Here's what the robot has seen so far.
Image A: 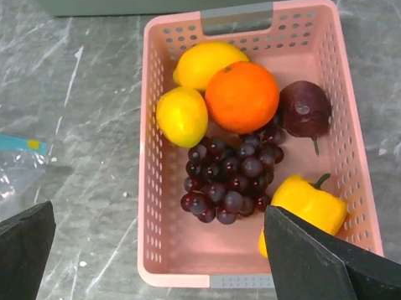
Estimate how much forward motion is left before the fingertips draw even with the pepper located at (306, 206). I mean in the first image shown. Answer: Roughly 10.4 centimeters
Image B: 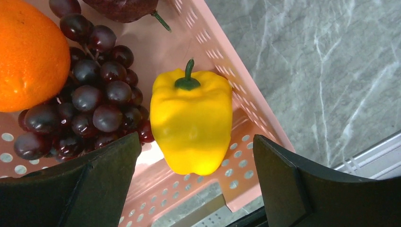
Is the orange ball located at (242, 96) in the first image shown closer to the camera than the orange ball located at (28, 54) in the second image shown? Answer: No
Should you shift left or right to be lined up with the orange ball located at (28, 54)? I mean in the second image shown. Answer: Left
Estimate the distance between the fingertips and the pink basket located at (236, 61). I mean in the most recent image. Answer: Roughly 6.1 centimeters
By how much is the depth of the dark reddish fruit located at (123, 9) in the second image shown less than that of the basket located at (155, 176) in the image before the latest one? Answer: 24.7 centimeters
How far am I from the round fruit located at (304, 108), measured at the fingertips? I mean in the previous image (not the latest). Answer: Roughly 28.6 centimeters
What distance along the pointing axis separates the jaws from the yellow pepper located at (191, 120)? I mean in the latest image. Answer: Roughly 1.2 centimeters
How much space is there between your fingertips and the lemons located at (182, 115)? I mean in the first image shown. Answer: Roughly 21.5 centimeters
